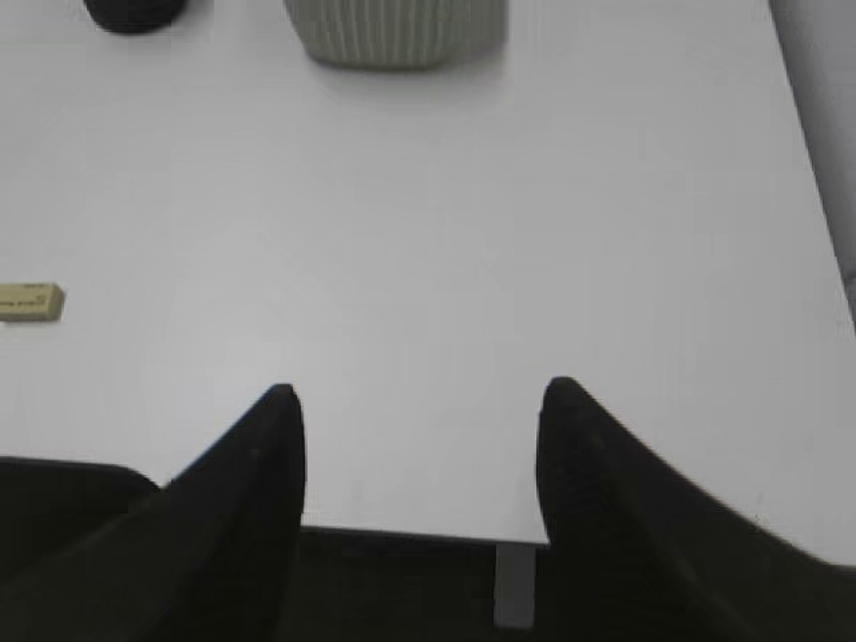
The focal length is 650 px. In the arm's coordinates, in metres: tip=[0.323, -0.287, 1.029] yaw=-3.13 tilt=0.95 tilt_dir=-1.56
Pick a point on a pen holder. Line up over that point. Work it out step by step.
Pen holder: at (367, 34)
Where the gripper would land: (417, 590)
Error right in the image: about -0.032 m
Error up in the image: about 0.355 m
Image right, in the arm's axes = (cos(yaw), sin(yaw)) = (cos(-3.13), sin(-3.13)) = (-1.000, -0.012)
Image up, in the arm's axes = (-sin(yaw), cos(yaw)) = (0.012, -1.000)
Move = error right * image right + error up * image up = -0.032 * (-1.000, -0.012) + 0.355 * (0.012, -1.000) = (0.036, -0.355) m
New position = tip + move = (0.323, -0.287) + (0.036, -0.355) = (0.359, -0.642) m
Length of the move = sqrt(0.036^2 + (-0.355)^2) = 0.357 m
Lined up already (within 0.02 m)? 0.357 >= 0.02, so no
